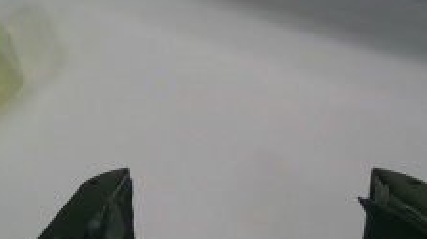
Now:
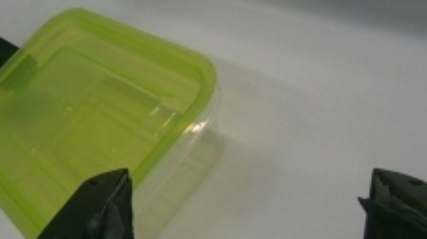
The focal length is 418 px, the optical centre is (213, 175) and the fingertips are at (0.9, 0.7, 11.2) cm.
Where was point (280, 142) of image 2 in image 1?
[279, 149]
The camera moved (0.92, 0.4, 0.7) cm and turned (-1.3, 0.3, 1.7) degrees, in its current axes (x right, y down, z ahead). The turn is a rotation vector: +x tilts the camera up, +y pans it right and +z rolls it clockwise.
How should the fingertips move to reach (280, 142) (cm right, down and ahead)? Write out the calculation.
In image 1: (279, 149)
Lens distortion: small
Without the rotation = (279, 149) rotated by (1.3, -0.3, -1.7) degrees = (276, 138)
Shift in x = 276 − 280 = -4 px, too small to triangulate
Estimated depth ≈ 21.2 cm
Right of the camera = (x − centre x) × depth ÷ focal length = (280 − 213) × 21.2 ÷ 418 = 3.4 cm
Down from the camera = (y − centre y) × depth ÷ focal length = (142 − 175) × 21.2 ÷ 418 = -1.7 cm
From the fingertips = (right, down, depth) − fingertips = (3.4, -1.7, 21.2) − (0.9, 0.7, 11.2) = (2.5, -2.4, 10.0) cm
If I closed now, would that point be between the fingertips? no
